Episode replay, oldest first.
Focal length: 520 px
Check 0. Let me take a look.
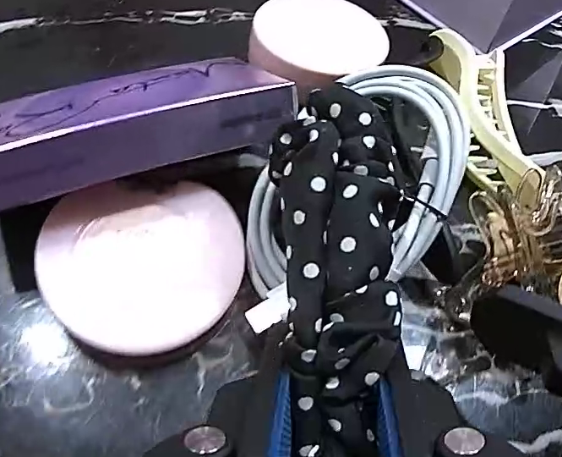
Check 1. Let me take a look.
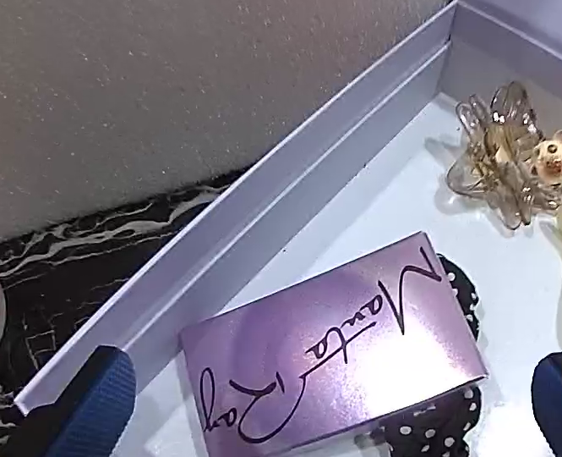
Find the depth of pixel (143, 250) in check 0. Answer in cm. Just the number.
12.8
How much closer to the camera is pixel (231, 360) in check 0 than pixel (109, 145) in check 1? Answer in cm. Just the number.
6.3
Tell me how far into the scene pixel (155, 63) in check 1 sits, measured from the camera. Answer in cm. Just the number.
16.9
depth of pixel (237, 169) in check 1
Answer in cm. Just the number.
22.8
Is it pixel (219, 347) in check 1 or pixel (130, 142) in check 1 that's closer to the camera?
pixel (219, 347) in check 1
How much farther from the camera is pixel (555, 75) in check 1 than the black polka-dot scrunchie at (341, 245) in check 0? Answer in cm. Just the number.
7.8
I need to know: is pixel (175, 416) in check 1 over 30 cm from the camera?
nope
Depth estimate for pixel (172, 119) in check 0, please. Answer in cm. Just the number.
12.8
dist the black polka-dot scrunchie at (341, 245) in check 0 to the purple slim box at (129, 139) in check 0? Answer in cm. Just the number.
6.0
